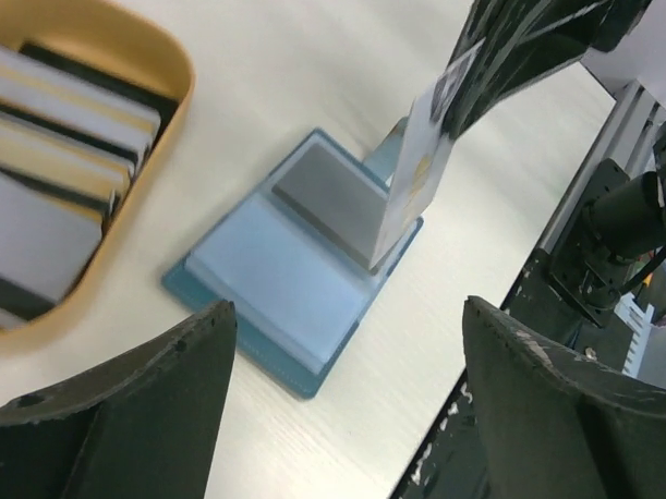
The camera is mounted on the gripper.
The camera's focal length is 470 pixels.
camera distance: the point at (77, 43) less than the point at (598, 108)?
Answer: Yes.
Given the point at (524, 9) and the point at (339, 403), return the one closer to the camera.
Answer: The point at (524, 9).
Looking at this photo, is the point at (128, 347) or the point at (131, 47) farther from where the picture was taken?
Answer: The point at (131, 47).
